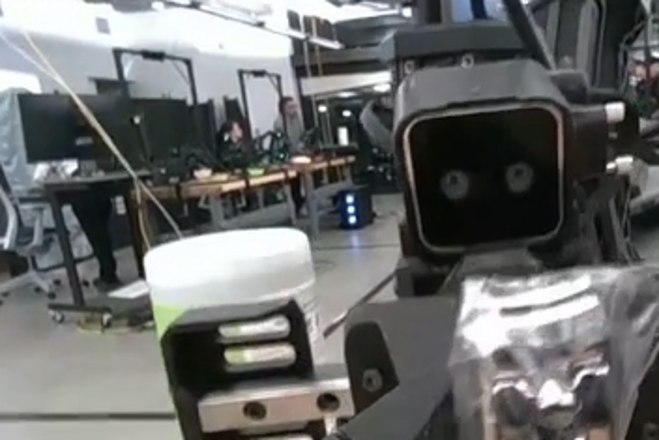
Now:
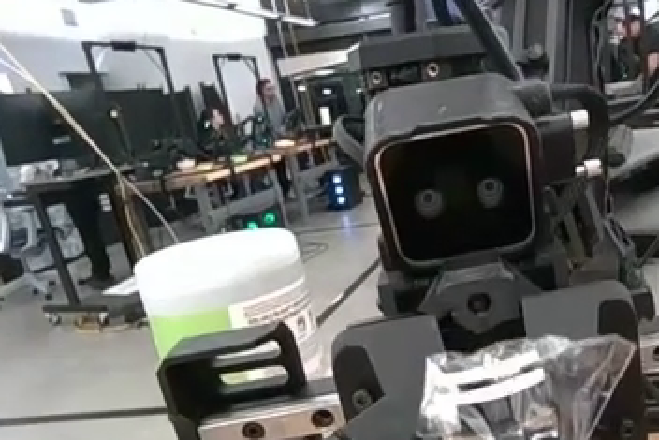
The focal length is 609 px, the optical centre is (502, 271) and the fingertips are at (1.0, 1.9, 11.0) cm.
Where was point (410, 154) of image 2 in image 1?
[440, 132]
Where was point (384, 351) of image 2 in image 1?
[398, 331]
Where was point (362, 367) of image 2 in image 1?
[375, 348]
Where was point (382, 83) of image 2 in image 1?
[414, 72]
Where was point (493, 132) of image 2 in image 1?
[527, 114]
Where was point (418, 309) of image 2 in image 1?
[436, 293]
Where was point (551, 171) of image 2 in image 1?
[582, 163]
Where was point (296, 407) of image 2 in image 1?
[302, 389]
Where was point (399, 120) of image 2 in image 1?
[432, 96]
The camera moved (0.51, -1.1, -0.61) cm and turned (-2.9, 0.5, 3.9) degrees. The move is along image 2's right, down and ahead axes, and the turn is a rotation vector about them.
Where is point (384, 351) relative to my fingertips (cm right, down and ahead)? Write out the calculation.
Same point in image 1: (398, 331)
Lens distortion: small
Corrected for the turn = (398, 331) rotated by (2.9, -0.5, -3.9) degrees = (396, 307)
Shift in y = 307 − 351 = -44 px
Pixels from centre = 307 − 271 = 36 px
Depth = (focal length × move down − pixels from centre × move ahead) / shift = (609 × (-1.1) − 36 × (-0.61)) / (-44) = (-669.9 − (-21.96)) / (-44) = -647.94 / (-44) = 14.7 cm
Right of the camera = (x − centre x) × depth / focal length = (384 − 502) × 14.7 / 609 = -2.8 cm
Down from the camera = (y − centre y) × depth / focal length = (351 − 271) × 14.7 / 609 = 1.9 cm
From the fingertips = (right, down, depth) − fingertips = (-2.8, 1.9, 14.7) − (1.0, 1.9, 11.0) = (-3.8, 0.0, 3.7) cm
Between the fingers? no
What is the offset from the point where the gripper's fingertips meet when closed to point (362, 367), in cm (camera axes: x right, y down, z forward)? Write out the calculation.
Same point in image 1: (375, 348)
Lens distortion: small
Corrected for the turn = (375, 348) rotated by (2.9, -0.5, -3.9) degrees = (375, 326)
Shift in y = 326 − 367 = -41 px
Pixels from centre = 326 − 271 = 55 px
Depth = (focal length × move down − pixels from centre × move ahead) / shift = (609 × (-1.1) − 55 × (-0.61)) / (-41) = (-669.9 − (-33.55)) / (-41) = -636.35 / (-41) = 15.5 cm
Right of the camera = (x − centre x) × depth / focal length = (362 − 502) × 15.5 / 609 = -3.6 cm
Down from the camera = (y − centre y) × depth / focal length = (367 − 271) × 15.5 / 609 = 2.4 cm
From the fingertips = (right, down, depth) − fingertips = (-3.6, 2.4, 15.5) − (1.0, 1.9, 11.0) = (-4.6, 0.5, 4.5) cm
Between the fingers? no
